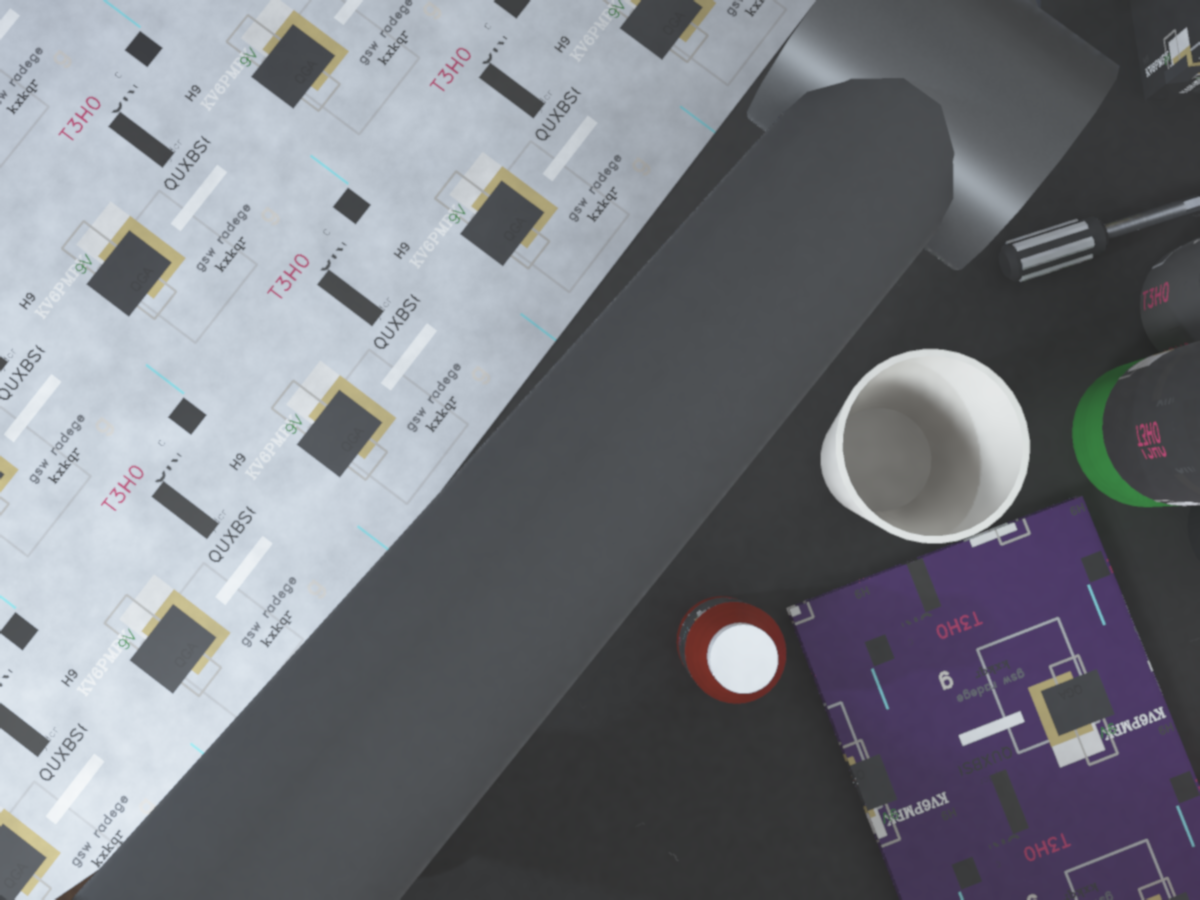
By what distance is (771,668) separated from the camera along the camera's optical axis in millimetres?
581

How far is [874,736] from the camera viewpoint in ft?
2.175

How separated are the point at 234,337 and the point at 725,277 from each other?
3.589 feet

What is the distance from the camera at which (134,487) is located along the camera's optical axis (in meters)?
1.325

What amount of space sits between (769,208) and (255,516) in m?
1.075

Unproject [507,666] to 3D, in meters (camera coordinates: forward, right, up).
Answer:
(0.288, -0.020, -0.048)

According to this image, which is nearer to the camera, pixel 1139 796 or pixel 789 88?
pixel 789 88

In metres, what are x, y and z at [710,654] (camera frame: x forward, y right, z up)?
(0.581, 0.049, -0.091)

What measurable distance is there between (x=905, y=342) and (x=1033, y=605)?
0.493ft

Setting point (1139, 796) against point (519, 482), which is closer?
point (519, 482)

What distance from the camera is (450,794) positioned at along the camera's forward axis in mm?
285

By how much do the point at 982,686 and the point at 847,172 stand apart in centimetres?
40.3

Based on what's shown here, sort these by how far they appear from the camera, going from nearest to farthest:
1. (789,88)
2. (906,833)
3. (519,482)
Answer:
(519,482) → (789,88) → (906,833)

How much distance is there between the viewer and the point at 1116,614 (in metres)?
0.668

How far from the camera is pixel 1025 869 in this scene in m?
0.659

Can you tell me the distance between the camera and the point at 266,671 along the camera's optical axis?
1.314 metres

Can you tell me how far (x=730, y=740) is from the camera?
67.4cm
